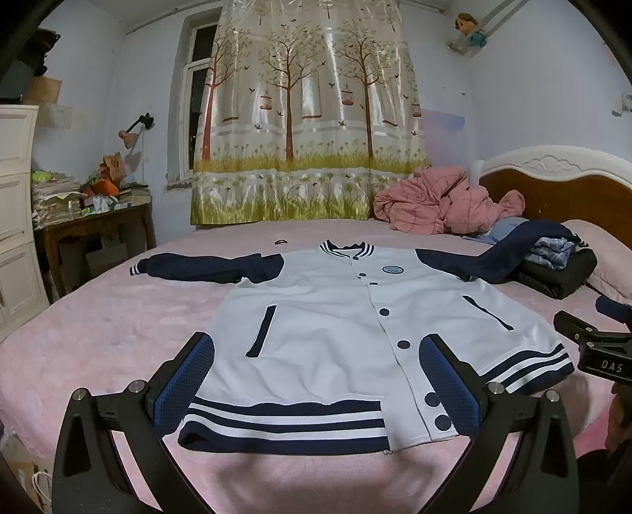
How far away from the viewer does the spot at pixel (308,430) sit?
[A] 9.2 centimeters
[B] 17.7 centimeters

B

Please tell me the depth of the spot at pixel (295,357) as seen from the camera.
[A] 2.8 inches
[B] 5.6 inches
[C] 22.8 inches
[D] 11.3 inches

D

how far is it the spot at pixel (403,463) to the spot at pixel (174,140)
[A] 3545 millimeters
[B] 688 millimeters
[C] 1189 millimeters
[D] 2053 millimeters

D

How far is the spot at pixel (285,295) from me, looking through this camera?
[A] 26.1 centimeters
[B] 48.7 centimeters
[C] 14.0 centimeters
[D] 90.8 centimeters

B

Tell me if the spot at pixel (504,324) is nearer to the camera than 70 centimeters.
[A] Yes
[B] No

A

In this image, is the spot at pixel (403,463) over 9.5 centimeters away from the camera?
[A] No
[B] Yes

B

